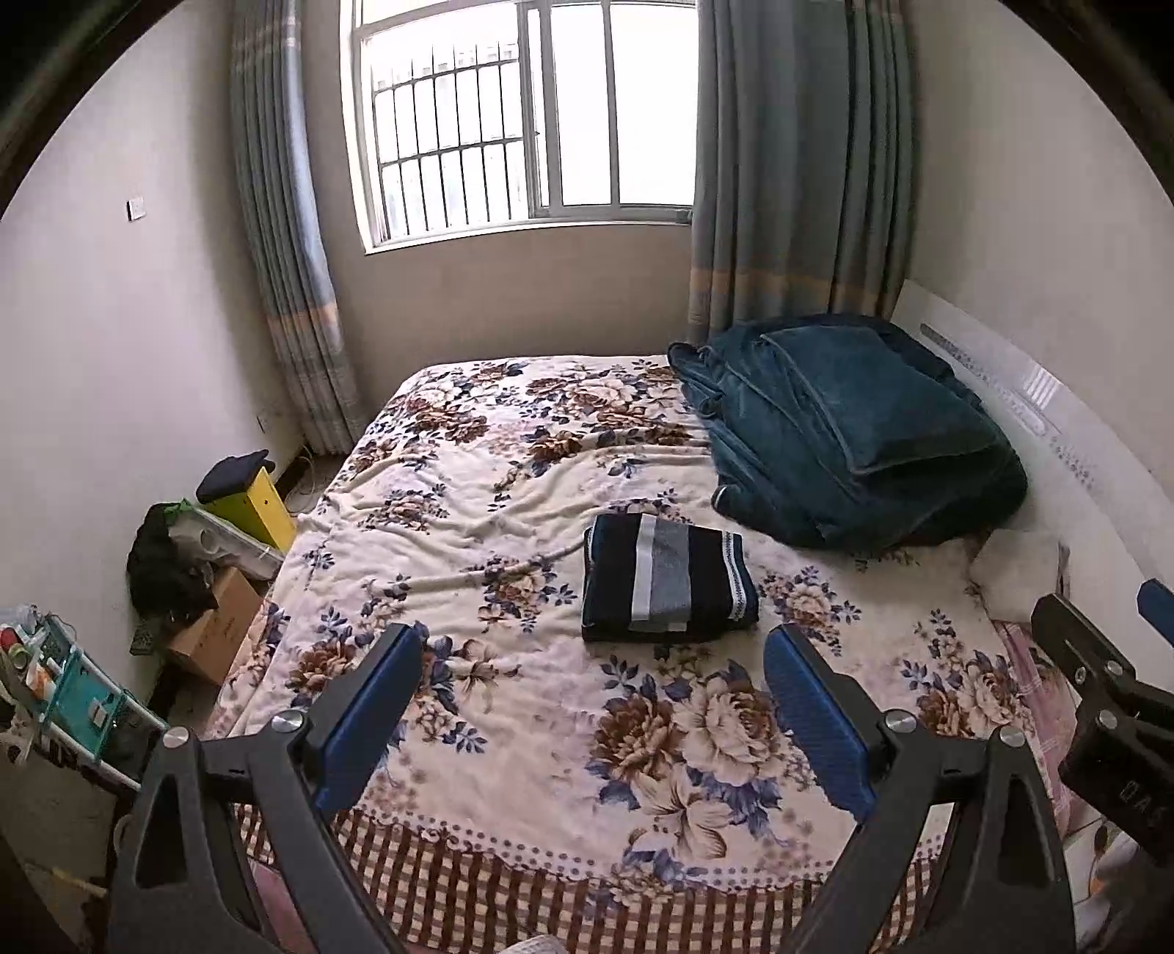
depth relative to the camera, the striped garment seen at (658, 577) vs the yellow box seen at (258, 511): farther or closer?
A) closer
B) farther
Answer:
A
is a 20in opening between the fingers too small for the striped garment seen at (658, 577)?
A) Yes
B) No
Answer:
B
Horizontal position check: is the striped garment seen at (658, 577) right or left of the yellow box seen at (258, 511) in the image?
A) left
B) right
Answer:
B
